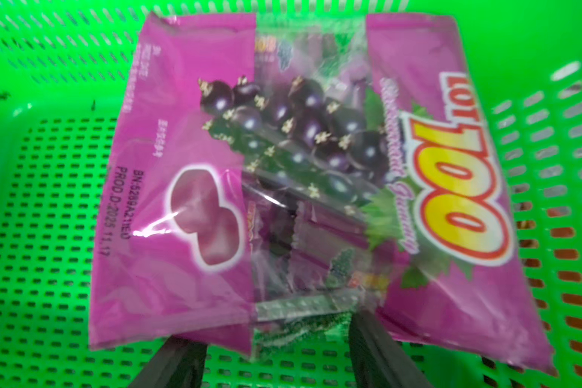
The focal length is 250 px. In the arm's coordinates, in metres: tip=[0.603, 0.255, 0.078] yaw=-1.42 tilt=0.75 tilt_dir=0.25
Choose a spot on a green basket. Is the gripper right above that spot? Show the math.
Green basket: at (40, 245)
Going straight down, the gripper lands at: (279, 335)
Gap right in the picture ≈ -0.172 m
Gap up in the picture ≈ 0.035 m
Picture right, in the arm's axes = (cos(yaw), sin(yaw)) = (cos(-1.42), sin(-1.42)) = (0.150, -0.989)
Picture up, in the arm's axes = (-sin(yaw), cos(yaw)) = (0.989, 0.150)
Move = gap right × picture right + gap up × picture up = -0.172 × (0.150, -0.989) + 0.035 × (0.989, 0.150) = (0.009, 0.175) m
Target = tip + move = (0.603, 0.255) + (0.009, 0.175) = (0.612, 0.430) m
Distance to move = √(0.009² + 0.175²) = 0.175 m
Lined up (within 0.02 m)? 0.175 ≥ 0.02, so no
